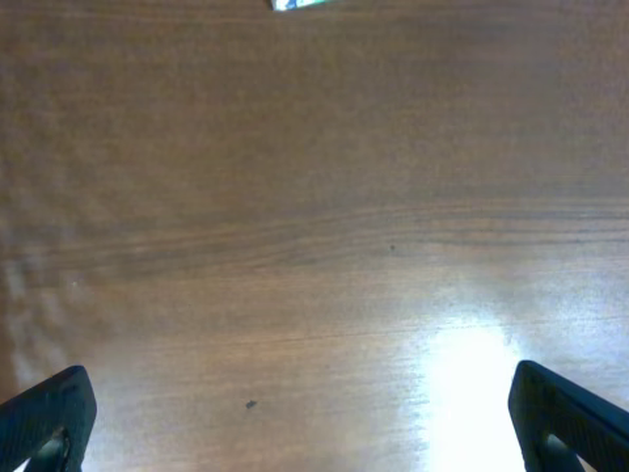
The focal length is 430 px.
pixel (11, 167) camera depth (centimeters): 28.1
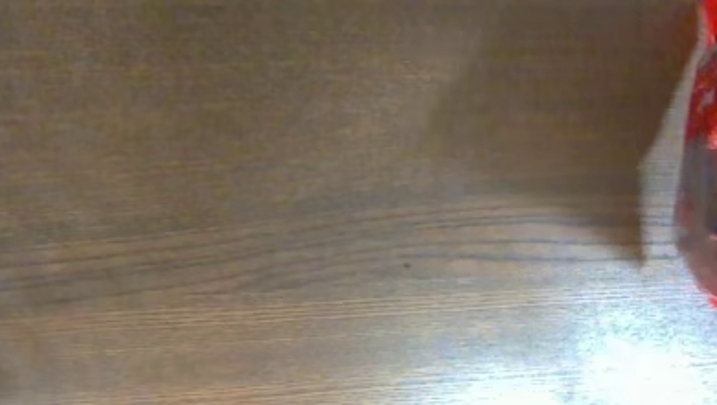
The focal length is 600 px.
pixel (528, 118) camera depth (centimeters): 33.6
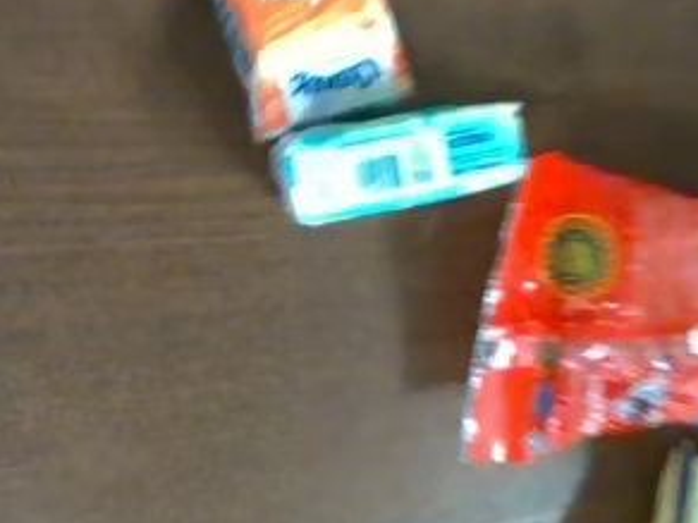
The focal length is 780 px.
pixel (87, 364) camera depth (centimeters): 28.3
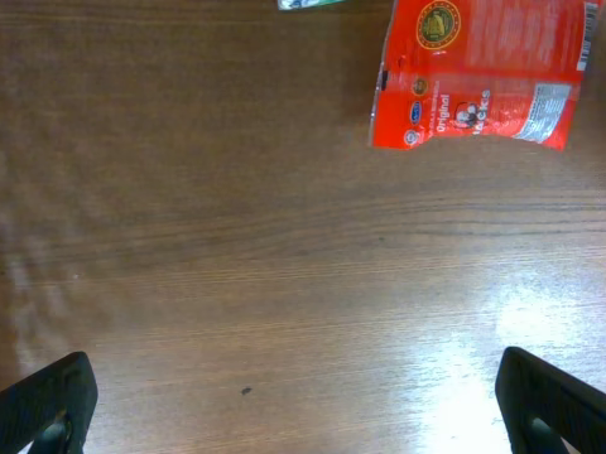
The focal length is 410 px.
pixel (270, 413) camera depth (centimeters): 35.4
